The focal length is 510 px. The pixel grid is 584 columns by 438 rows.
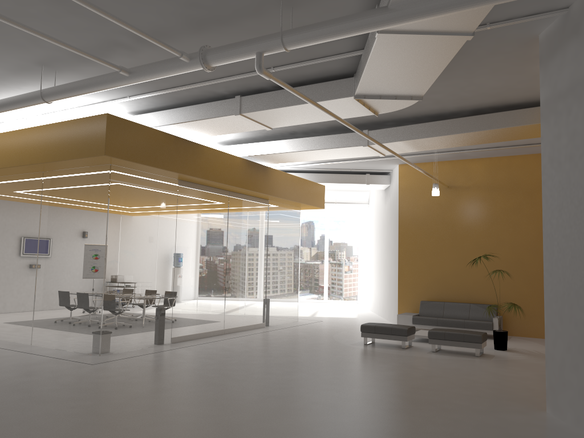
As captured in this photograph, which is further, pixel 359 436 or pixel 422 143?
pixel 422 143

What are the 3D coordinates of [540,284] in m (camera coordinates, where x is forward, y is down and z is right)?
(12.22, 1.59, 6.00)

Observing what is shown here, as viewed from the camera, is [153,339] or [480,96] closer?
[480,96]

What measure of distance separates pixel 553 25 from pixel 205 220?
748cm

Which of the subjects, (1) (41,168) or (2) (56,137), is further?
(1) (41,168)

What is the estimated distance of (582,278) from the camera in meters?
5.18

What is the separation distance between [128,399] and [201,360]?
8.15 ft

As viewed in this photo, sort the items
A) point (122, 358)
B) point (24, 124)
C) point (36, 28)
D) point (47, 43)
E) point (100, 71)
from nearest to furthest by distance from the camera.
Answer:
1. point (36, 28)
2. point (47, 43)
3. point (100, 71)
4. point (122, 358)
5. point (24, 124)

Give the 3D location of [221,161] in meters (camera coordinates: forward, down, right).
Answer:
(10.75, -1.23, -1.50)

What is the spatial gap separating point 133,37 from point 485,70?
495cm

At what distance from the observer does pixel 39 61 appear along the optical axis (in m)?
7.43

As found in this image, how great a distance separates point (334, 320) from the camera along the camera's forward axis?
587 inches

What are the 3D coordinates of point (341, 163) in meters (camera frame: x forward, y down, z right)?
(14.29, -1.57, 1.39)

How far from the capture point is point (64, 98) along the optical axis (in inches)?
292

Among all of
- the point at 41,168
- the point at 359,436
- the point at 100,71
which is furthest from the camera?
the point at 41,168

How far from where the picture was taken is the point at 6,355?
27.6ft

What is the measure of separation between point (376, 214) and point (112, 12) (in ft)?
43.2

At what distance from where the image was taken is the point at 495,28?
6081 mm

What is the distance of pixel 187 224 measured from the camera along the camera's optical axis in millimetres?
10529

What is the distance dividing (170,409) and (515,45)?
6.12 metres

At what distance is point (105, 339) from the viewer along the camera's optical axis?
28.3 feet

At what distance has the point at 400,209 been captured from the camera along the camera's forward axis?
1412cm

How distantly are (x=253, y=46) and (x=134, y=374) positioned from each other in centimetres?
477
